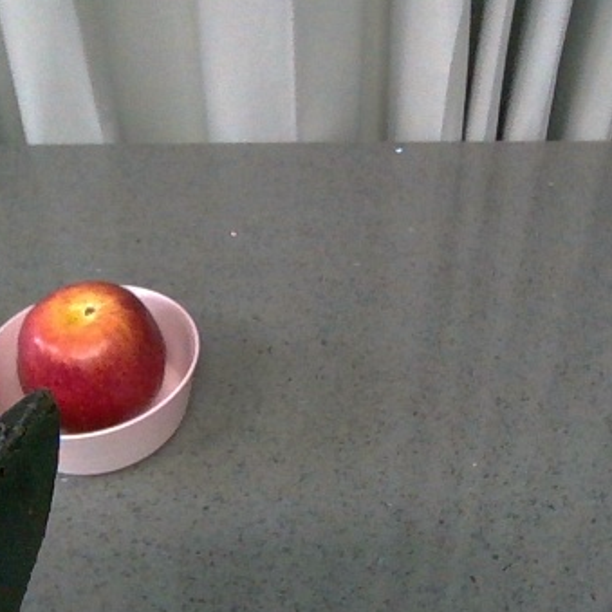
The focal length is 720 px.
- camera view, up or down, to get the fingers pointed at the bowl at (130, 435)
= down
- How far must I push the gripper forward so the fingertips line up with the bowl at (130, 435)? Report lengths in cm.
= 18.7
- Does the apple at (92, 354) appear on the right-hand side relative to the gripper? Reply YES or NO.
= NO
- how much left or right till im lined up with the bowl at (130, 435)
Report lengths in cm. Count right as positive.
= -9.1
- How far does the apple at (92, 354) lie from the point of view of this shot? Report lengths in cm.
= 35.6
